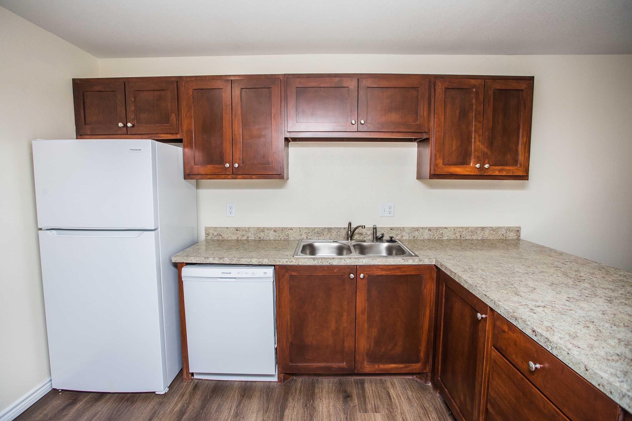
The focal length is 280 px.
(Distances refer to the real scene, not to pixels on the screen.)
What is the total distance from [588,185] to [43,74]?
13.3 ft

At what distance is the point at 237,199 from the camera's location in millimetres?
2334

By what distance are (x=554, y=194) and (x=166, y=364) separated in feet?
10.3

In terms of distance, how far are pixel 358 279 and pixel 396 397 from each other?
774mm

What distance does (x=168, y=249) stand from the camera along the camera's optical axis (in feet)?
6.00

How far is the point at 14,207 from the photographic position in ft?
5.42

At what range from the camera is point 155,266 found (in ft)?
5.56

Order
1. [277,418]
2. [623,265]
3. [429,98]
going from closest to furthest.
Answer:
[277,418], [429,98], [623,265]

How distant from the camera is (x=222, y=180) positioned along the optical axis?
2318mm

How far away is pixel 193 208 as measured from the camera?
2240 mm

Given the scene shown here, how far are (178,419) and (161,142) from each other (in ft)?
5.74

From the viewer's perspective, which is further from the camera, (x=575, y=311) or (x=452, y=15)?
(x=452, y=15)

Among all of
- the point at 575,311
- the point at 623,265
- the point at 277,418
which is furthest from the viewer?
the point at 623,265

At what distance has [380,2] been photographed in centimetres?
156

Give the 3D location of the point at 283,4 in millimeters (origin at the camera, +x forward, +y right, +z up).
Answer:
(1581, -182, 1163)

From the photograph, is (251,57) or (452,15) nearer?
(452,15)

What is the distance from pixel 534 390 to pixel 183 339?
1.87m

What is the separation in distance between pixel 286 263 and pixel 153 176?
96cm

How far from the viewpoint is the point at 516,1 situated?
5.08 feet

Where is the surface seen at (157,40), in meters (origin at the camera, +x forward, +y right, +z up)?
(1.96, -1.11, 1.20)

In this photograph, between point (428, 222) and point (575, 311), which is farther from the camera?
point (428, 222)

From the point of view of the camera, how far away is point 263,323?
180 centimetres

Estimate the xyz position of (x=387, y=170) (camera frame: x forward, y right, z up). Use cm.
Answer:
(228, 58, 33)
